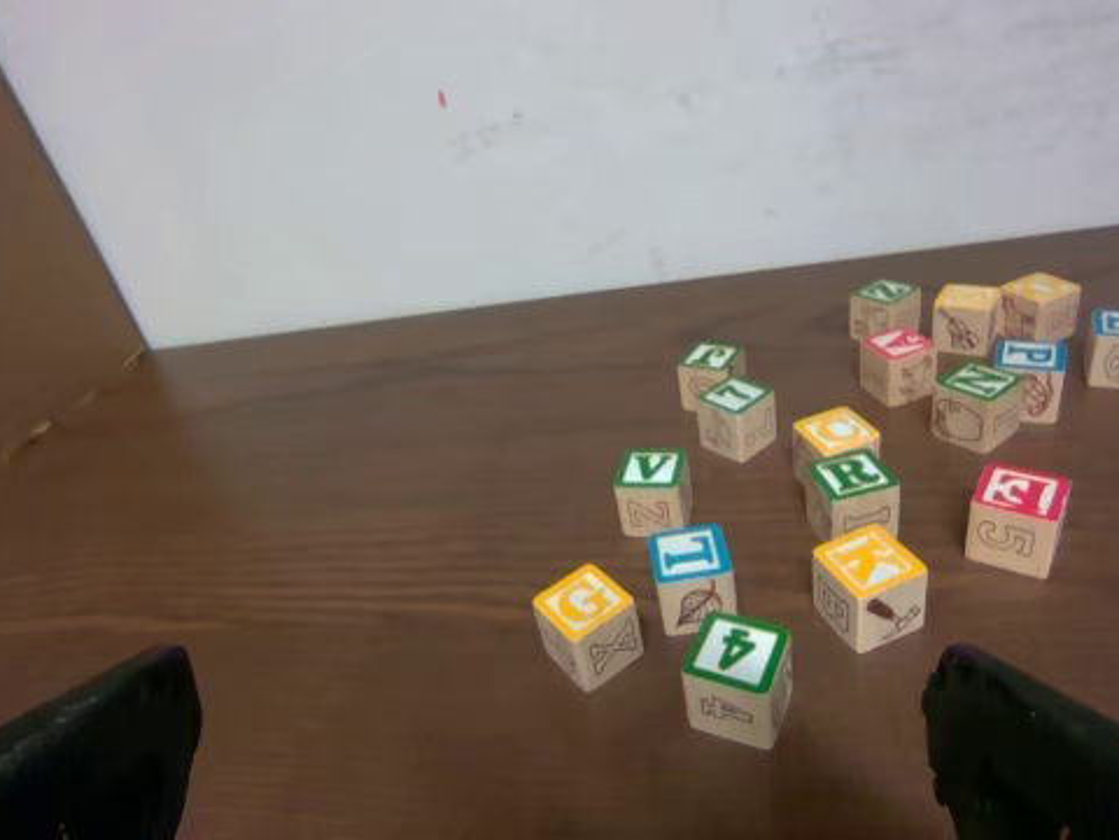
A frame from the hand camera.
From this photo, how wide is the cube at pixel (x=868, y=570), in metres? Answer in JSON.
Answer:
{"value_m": 0.044}
